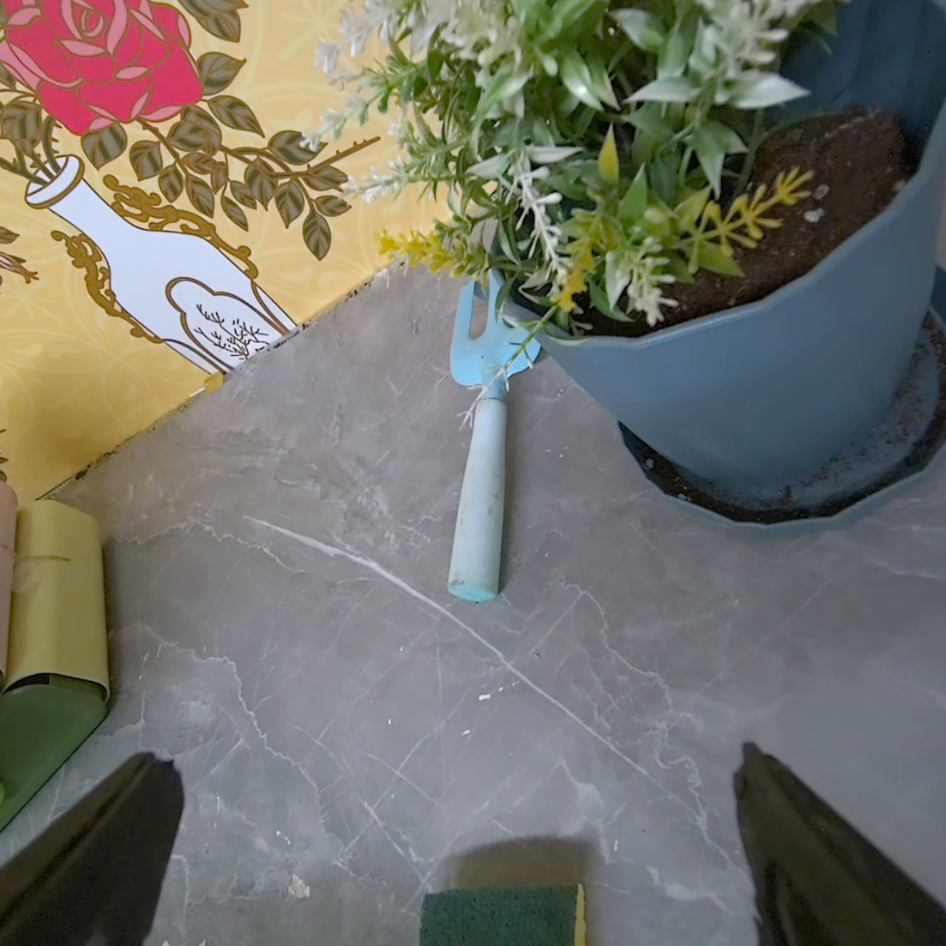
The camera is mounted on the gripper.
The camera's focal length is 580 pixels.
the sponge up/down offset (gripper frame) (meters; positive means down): 0.154
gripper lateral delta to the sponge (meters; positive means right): 0.019
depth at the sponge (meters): 0.215
